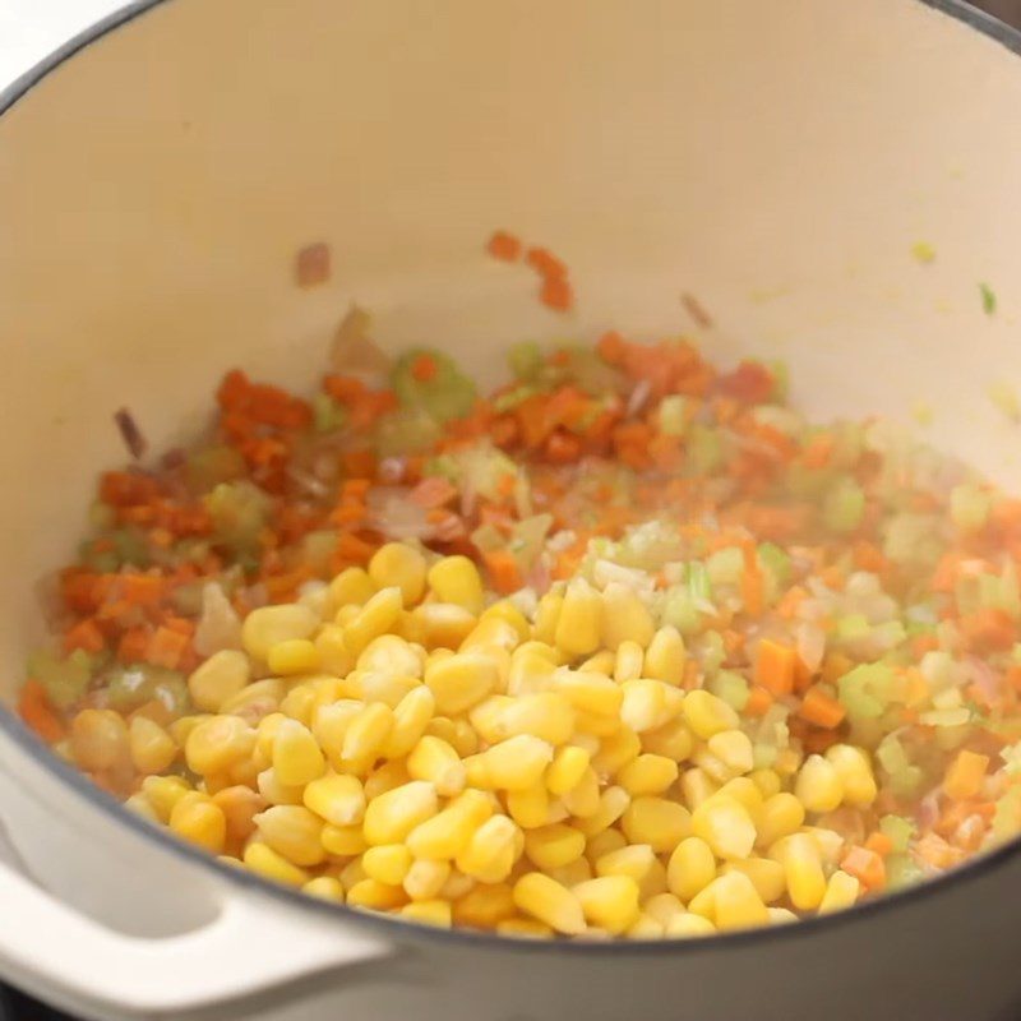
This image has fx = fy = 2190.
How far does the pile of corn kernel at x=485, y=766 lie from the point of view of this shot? about 0.280 m
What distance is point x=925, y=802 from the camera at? about 0.303 m
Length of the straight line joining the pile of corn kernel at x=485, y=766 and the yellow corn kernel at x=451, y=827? about 0.014 m
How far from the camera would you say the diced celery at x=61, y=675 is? about 0.303 m
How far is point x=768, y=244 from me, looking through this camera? about 0.336 m
